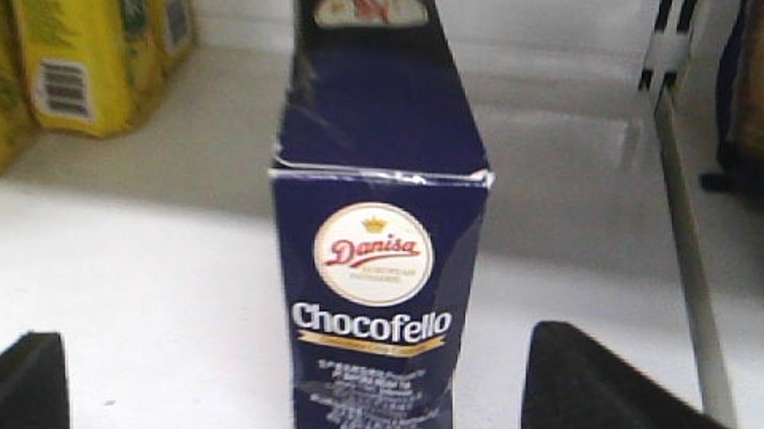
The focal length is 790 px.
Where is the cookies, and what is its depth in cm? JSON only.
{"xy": [377, 312], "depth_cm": 16.7}
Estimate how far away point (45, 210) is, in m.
0.359
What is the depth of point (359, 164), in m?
0.156
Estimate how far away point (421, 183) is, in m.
0.151
